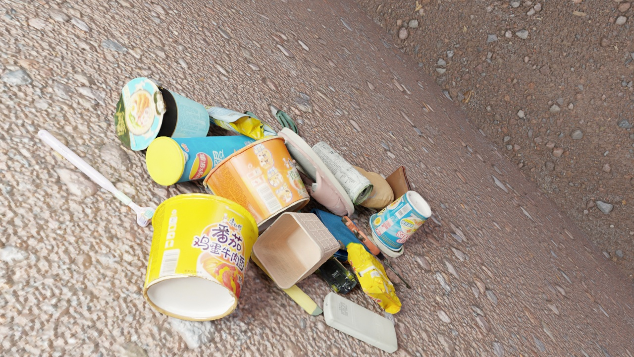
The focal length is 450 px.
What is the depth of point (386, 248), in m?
1.013
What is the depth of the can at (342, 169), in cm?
93.5
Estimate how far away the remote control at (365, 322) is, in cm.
76.1
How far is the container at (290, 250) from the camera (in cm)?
72.7
